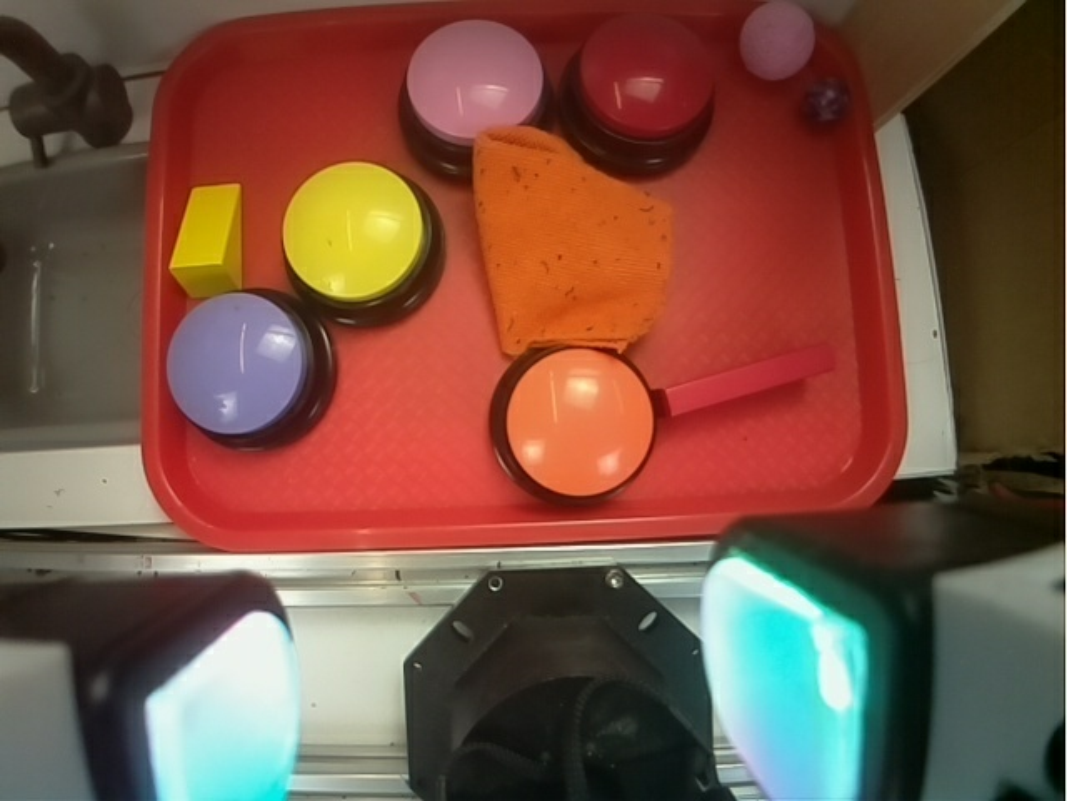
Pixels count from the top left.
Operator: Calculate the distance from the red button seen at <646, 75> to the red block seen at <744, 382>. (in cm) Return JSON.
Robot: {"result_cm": 16.8}
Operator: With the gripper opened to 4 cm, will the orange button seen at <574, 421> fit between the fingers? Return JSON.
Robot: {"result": false}
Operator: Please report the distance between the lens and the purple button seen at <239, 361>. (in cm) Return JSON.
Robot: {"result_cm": 26.3}
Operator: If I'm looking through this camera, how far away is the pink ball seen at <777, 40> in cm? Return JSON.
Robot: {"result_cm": 28.9}
